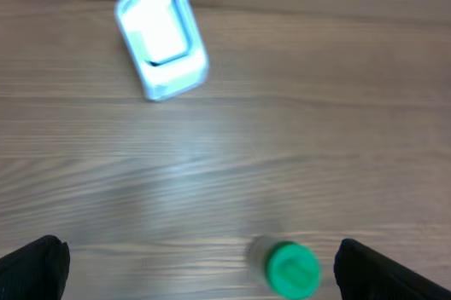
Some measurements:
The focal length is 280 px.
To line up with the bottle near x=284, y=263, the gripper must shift right.
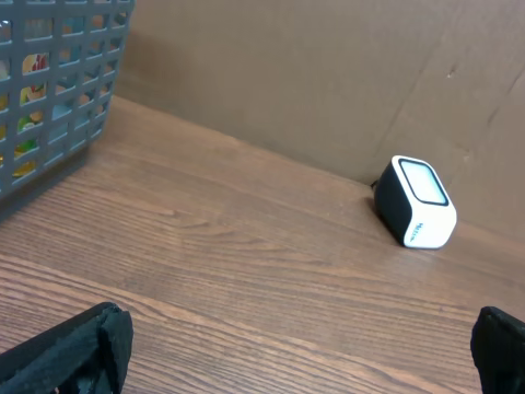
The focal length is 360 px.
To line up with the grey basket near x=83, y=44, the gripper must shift left.
